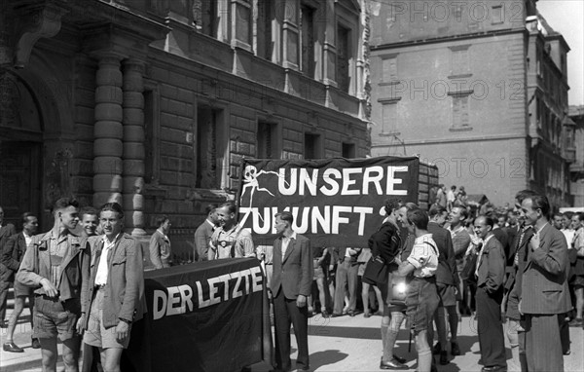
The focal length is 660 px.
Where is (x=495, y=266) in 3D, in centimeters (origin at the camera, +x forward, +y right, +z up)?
(819, 254, -100)

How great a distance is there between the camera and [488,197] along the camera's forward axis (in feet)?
153

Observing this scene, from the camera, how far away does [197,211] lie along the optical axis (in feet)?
60.6

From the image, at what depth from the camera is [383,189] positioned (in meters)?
9.96

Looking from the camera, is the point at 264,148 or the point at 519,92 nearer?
the point at 264,148

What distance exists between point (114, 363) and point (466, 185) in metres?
44.5

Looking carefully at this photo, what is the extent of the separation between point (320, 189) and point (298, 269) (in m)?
2.17

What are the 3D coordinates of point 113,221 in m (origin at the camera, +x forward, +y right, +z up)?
(6.25, -1.70, -0.34)

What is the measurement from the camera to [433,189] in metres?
28.3

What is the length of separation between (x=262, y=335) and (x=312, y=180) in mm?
2881

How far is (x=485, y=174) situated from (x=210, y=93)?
3241 centimetres

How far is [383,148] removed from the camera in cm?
5081

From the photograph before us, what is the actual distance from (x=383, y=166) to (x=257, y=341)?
335 centimetres

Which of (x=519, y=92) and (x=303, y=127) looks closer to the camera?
(x=303, y=127)

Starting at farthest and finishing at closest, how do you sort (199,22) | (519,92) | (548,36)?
(548,36)
(519,92)
(199,22)

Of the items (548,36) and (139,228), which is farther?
(548,36)

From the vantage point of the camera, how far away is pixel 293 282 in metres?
8.52

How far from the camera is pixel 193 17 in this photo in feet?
62.3

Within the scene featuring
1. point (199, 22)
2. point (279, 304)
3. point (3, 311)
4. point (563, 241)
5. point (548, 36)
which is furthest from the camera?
point (548, 36)

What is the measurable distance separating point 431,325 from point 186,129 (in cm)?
1202

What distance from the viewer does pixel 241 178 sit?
35.0 ft

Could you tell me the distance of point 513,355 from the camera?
370 inches

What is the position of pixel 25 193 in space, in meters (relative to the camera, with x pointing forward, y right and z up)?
(14.59, -5.92, -0.16)
